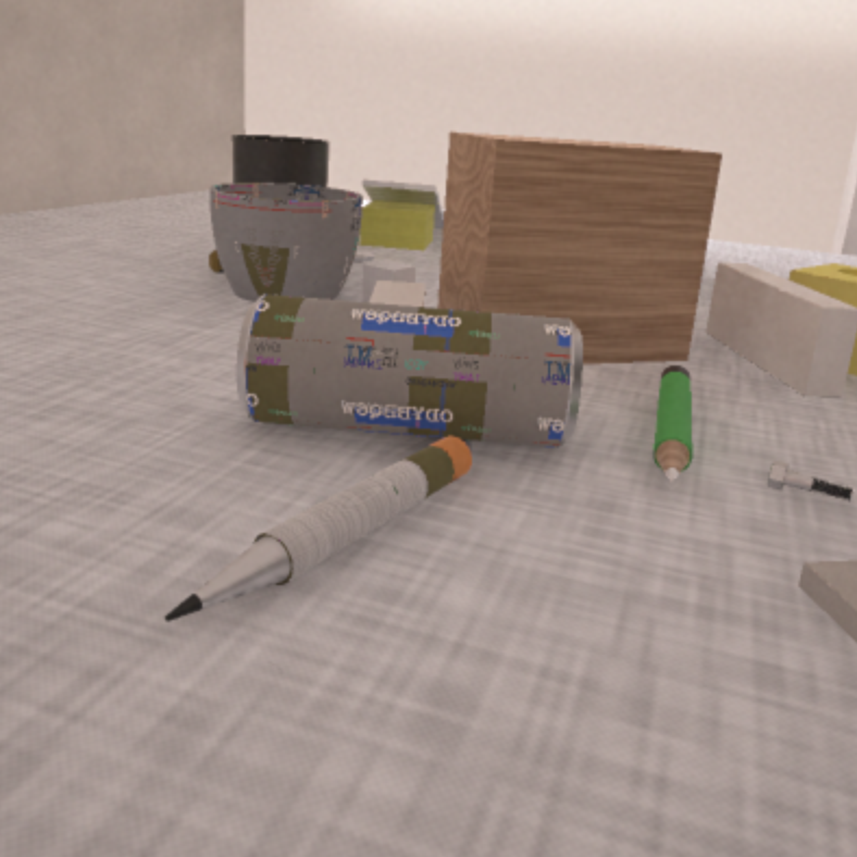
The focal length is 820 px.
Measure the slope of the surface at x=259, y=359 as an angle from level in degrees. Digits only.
74
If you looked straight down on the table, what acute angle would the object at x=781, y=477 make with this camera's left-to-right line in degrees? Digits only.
32
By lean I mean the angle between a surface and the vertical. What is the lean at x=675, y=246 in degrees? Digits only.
0
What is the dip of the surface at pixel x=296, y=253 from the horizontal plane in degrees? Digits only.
80
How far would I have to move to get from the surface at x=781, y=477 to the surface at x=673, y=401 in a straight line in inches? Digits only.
2.5
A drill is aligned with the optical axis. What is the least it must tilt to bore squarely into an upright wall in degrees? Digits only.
22
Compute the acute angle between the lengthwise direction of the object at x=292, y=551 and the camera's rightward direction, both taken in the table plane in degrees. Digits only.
56
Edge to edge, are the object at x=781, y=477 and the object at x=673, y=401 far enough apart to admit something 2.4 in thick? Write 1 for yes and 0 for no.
0
